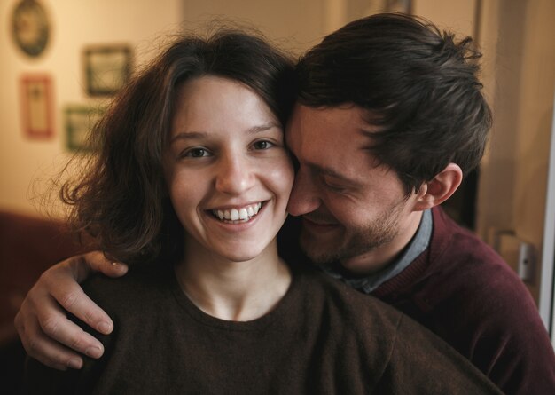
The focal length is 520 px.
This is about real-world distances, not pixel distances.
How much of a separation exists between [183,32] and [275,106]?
1.19ft

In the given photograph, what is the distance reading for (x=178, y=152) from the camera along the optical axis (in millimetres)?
1098

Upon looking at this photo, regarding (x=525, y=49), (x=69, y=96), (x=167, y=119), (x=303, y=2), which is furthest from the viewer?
(x=69, y=96)

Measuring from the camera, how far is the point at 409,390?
1.10 meters

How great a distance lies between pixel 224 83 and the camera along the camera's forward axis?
1082 millimetres

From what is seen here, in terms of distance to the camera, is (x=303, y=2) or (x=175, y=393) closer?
(x=175, y=393)

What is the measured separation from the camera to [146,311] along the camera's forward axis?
1.17 meters

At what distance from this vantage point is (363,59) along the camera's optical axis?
1.08 m

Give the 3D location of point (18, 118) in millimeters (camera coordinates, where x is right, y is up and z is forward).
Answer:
(-2157, 656, 4285)

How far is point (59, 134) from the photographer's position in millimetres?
4023

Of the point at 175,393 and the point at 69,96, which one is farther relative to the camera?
the point at 69,96

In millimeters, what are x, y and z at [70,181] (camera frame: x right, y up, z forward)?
(-566, 44, 1408)

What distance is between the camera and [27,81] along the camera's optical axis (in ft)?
13.6

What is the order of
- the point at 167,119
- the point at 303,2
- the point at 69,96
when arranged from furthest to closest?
the point at 69,96 → the point at 303,2 → the point at 167,119

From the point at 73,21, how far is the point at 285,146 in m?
3.28

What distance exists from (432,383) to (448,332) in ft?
0.59

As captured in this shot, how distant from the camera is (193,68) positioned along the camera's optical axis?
111cm

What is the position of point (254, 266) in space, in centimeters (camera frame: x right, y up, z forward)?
(-6, -16, 122)

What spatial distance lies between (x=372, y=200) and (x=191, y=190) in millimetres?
427

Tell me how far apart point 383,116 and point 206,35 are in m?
0.49

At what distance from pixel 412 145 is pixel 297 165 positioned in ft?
0.88

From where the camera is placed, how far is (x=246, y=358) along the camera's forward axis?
1.13 metres

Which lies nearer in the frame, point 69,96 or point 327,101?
point 327,101
